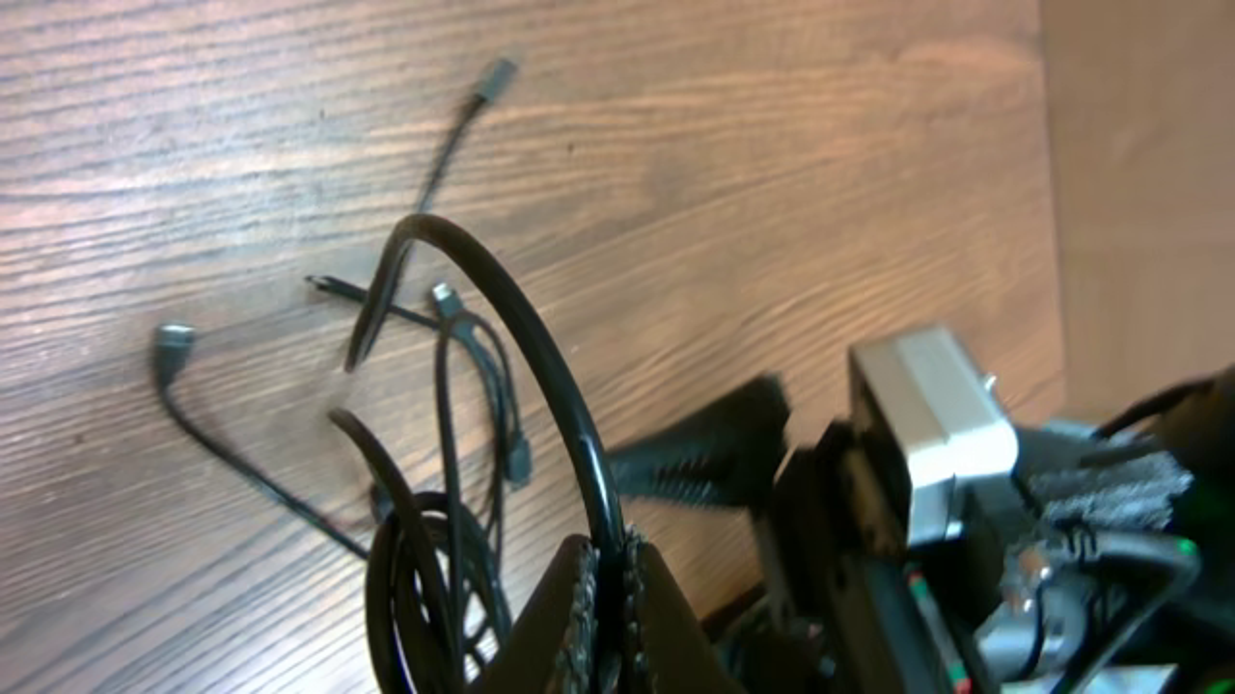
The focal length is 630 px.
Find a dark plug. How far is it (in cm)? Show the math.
Position in the image: (174, 334)
Edges: (173, 324), (173, 378)
Size in the image = 378 − 324 = 54 px
True size ≈ 2.4 cm
Depth = focal length × true size / size in the image = 630 × 2.4 / 54 = 28.0 cm
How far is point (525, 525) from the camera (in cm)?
37.3
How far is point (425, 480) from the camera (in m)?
0.34
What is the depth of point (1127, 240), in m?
0.66
